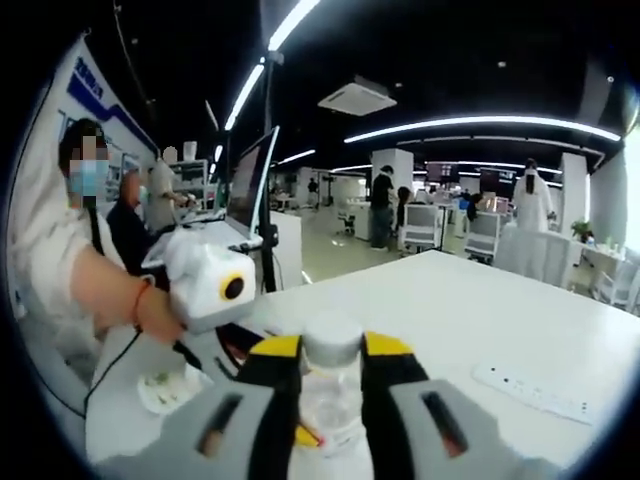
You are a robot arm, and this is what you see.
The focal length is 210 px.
Looking at this photo, is the point at (205, 133) farther from the camera than the point at (321, 68)?
1. No
2. Yes
-> 2. Yes
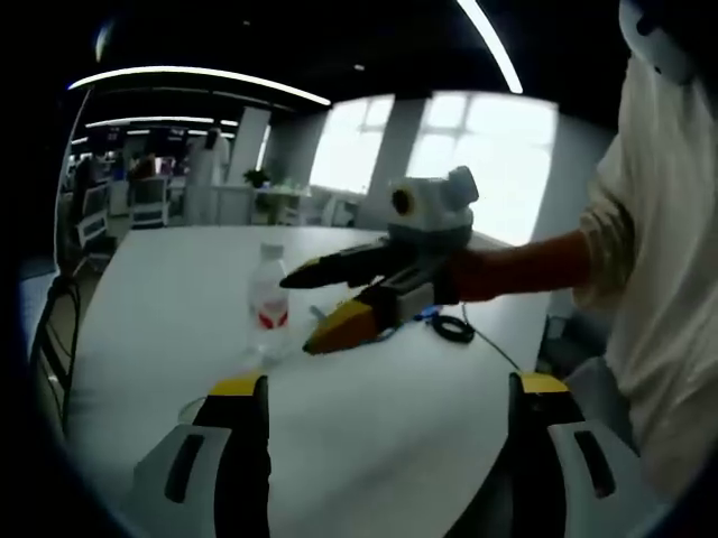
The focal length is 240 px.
Looking at this photo, is the point at (213, 221) farther from the camera than the point at (393, 473)?
1. No
2. Yes
-> 2. Yes
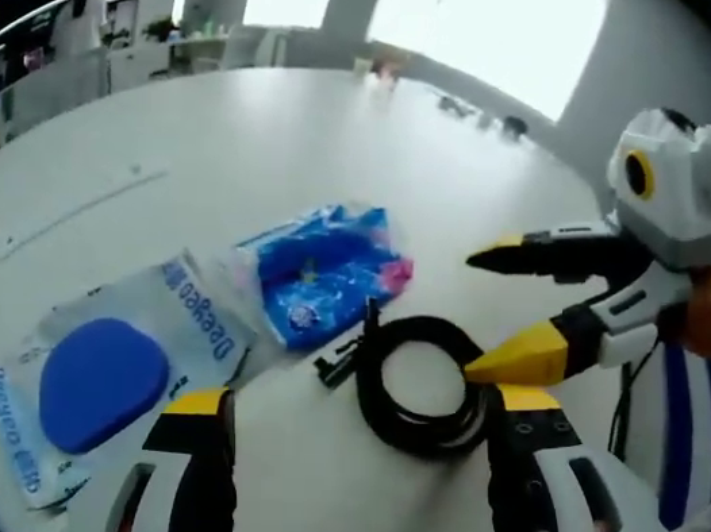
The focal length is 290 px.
Looking at this photo, is the white table at (164, 139) farther from the camera than the blue printed packet at (321, 270)?
1. Yes
2. No
-> 1. Yes
